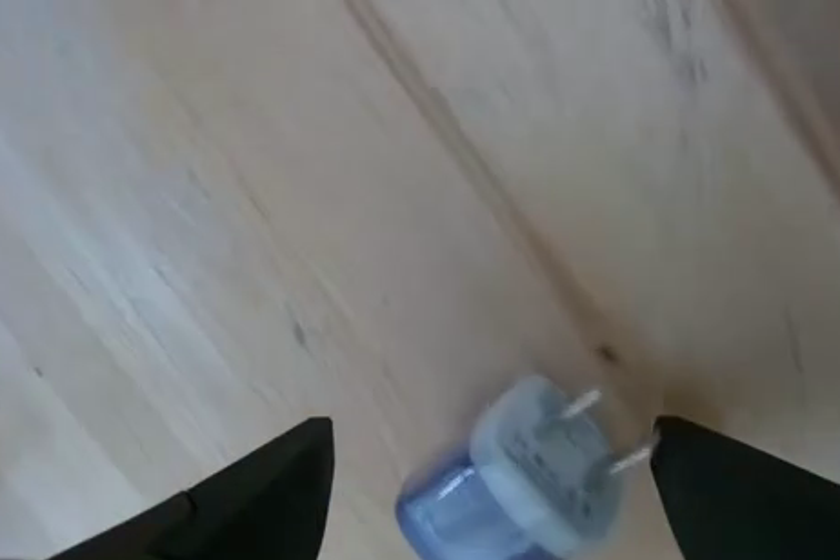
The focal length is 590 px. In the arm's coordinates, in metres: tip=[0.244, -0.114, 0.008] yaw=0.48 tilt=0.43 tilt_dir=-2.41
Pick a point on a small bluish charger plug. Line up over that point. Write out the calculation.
Small bluish charger plug: pixel (513, 490)
Where the gripper would land: (490, 436)
Gap right in the image ≈ 0.009 m
Gap up in the image ≈ 0.002 m
Image right, in the arm's axes = (cos(yaw), sin(yaw)) = (cos(0.48), sin(0.48)) = (0.887, 0.462)
Image up, in the arm's axes = (-sin(yaw), cos(yaw)) = (-0.462, 0.887)
Move = gap right · image right + gap up · image up = 0.009 · (0.887, 0.462) + 0.002 · (-0.462, 0.887) = (0.007, 0.006) m
Goal = tip + move = (0.244, -0.114) + (0.007, 0.006) = (0.251, -0.108) m
Length of the move = √(0.007² + 0.006²) = 0.009 m
Lined up before the move (within 0.02 m)? 0.009 < 0.02, so yes
